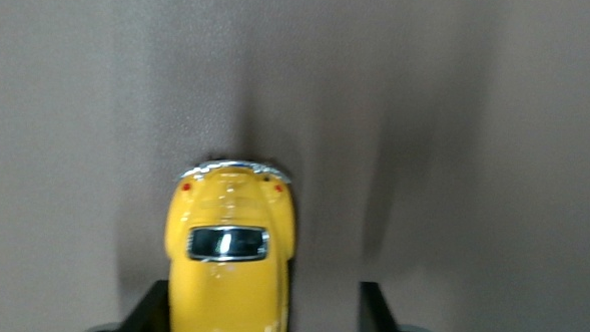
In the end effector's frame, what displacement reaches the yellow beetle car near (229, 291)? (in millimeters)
Move 9 millimetres to the left, 22 millimetres up and 42 millimetres back.
